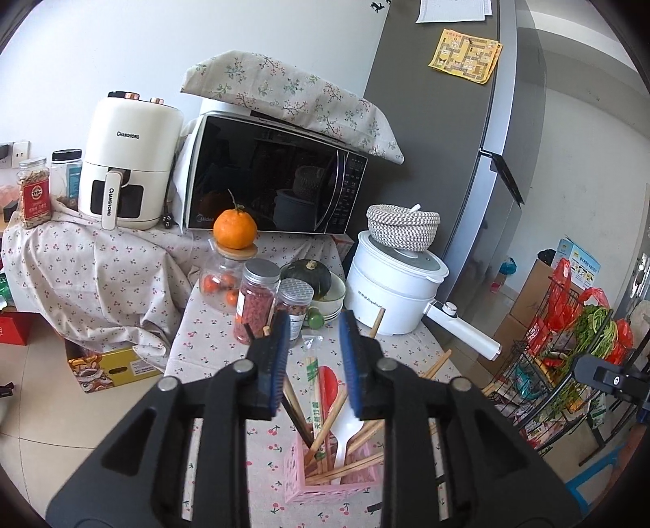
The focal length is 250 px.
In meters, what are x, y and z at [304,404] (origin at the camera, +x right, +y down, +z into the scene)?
(-0.014, 0.224, 0.328)

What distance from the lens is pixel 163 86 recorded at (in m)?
0.53

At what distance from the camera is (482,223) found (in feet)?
1.89

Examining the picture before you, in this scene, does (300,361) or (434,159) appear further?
(434,159)

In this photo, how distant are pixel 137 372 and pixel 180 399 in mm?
666

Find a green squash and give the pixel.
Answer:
(313, 276)

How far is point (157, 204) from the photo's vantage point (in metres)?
0.49

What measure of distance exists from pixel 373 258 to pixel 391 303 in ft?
0.33

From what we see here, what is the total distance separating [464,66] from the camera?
0.51m

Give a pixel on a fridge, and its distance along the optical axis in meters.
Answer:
(447, 121), 0.610 meters

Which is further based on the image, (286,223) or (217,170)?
(286,223)

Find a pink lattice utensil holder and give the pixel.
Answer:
(325, 483)

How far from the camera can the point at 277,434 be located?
0.883 ft

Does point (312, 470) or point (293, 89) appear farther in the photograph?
point (293, 89)

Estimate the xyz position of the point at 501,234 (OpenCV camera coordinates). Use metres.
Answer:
(0.766, -0.085, 0.812)

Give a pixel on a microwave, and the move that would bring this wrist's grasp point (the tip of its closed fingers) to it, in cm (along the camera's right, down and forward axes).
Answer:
(272, 178), offset (-9.3, -20.6, 40.8)

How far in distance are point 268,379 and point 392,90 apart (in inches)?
39.14

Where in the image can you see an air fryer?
[125, 162]

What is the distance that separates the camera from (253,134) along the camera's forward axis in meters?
0.46

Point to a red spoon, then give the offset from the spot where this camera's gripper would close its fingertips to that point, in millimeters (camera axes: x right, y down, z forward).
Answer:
(329, 382), offset (14, 78, 71)

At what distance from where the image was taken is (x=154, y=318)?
0.49 meters

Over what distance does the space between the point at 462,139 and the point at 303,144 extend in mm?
468

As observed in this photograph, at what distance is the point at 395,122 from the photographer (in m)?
0.76
